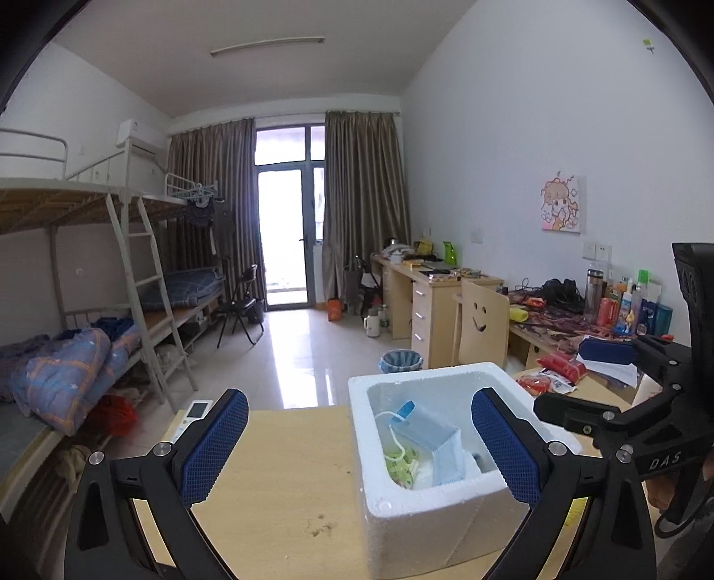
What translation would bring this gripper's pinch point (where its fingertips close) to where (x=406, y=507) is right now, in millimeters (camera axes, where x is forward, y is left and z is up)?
(1, -28, -82)

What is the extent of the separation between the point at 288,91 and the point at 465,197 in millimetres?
2789

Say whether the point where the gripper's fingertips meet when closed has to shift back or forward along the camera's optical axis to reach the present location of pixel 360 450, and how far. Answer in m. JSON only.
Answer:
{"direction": "forward", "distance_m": 0.053}

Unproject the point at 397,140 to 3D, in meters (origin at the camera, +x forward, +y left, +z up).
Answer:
(3.237, -0.526, 2.336)

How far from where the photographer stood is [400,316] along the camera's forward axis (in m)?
2.573

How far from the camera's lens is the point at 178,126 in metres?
2.636

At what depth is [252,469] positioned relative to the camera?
1.088 feet

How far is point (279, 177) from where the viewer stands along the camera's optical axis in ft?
10.873

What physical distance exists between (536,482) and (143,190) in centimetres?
390.6

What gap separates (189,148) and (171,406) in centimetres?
336.8

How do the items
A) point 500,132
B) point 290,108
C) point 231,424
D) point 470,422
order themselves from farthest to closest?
point 290,108 > point 500,132 > point 470,422 > point 231,424

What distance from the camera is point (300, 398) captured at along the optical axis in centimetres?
175.8

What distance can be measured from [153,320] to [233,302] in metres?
0.998

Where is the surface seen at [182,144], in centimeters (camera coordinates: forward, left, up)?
(273.0, 246.7, 232.3)

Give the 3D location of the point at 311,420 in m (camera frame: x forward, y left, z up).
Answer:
(0.456, 0.085, -0.195)

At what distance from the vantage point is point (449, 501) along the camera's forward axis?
0.132 m

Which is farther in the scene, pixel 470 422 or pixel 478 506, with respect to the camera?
pixel 470 422

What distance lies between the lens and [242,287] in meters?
3.036

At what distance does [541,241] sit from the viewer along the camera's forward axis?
1.296m

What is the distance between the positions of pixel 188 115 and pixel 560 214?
448.2 centimetres

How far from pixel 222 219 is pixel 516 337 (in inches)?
126.91

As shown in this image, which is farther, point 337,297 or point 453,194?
point 337,297

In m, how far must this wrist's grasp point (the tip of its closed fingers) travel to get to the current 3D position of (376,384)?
0.154

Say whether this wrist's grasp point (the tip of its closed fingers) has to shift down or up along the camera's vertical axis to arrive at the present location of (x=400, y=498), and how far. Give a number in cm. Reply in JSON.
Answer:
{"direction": "down", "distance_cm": 8.1}

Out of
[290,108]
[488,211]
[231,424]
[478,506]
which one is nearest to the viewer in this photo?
[231,424]

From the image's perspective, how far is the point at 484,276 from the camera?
1829 millimetres

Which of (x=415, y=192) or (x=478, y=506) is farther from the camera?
(x=415, y=192)
